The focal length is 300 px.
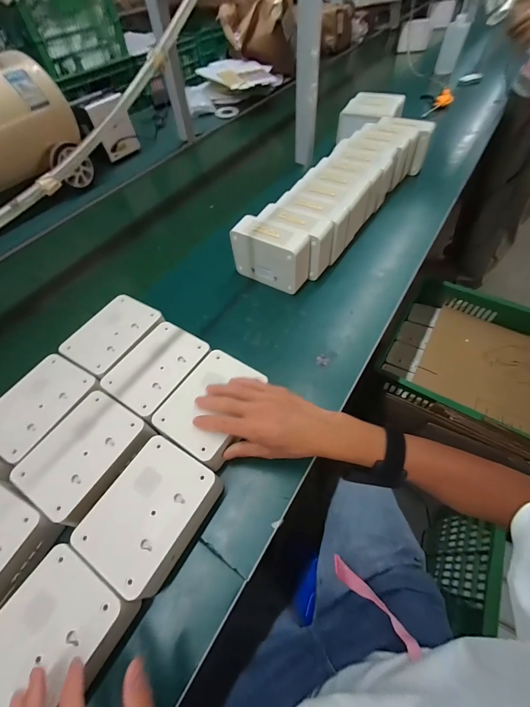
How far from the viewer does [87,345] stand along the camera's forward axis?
0.462 meters

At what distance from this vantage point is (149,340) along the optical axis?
467 millimetres

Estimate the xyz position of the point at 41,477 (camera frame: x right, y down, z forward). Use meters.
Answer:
(-0.270, 0.149, 0.360)

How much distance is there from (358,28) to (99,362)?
6.576 ft

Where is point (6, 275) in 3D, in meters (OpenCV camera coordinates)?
(-0.633, -0.190, 0.730)

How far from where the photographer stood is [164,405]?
405 millimetres

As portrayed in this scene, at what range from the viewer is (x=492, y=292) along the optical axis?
70.79 inches

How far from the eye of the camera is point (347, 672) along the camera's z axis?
14.83 inches

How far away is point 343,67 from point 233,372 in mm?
1797

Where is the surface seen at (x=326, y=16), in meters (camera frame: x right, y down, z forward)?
(0.257, -1.410, 1.247)

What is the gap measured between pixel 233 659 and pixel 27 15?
1954 millimetres

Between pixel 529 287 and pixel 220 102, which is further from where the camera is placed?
pixel 529 287

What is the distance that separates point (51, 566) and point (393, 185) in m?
0.921

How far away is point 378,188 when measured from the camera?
2.102 ft

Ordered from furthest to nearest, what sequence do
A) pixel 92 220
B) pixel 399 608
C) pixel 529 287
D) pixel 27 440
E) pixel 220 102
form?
pixel 529 287, pixel 220 102, pixel 92 220, pixel 399 608, pixel 27 440

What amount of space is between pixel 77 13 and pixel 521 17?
1564 mm

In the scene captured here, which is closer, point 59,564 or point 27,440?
point 59,564

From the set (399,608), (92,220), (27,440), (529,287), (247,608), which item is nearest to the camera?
(27,440)

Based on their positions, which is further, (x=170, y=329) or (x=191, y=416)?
(x=170, y=329)

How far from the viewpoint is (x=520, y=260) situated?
1694mm

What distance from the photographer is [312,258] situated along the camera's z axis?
54.4cm

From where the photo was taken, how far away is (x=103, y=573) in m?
0.304

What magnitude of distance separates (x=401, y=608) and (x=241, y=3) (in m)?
1.958
